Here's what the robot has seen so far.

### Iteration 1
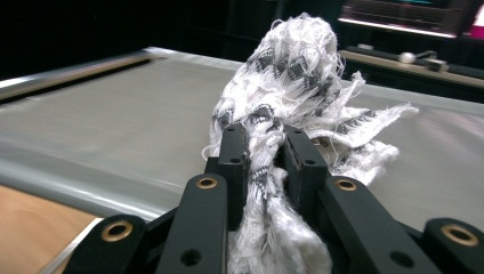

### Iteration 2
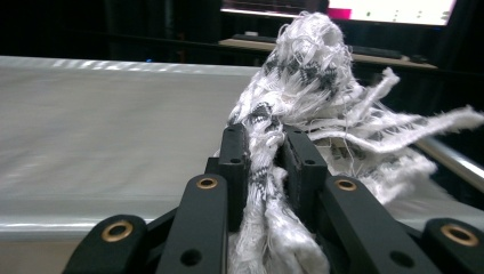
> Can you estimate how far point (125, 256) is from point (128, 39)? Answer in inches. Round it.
59 inches
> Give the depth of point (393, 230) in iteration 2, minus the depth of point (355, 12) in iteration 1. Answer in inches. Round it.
-52 inches
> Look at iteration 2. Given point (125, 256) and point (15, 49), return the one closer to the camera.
point (125, 256)
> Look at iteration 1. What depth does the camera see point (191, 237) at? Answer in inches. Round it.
2 inches
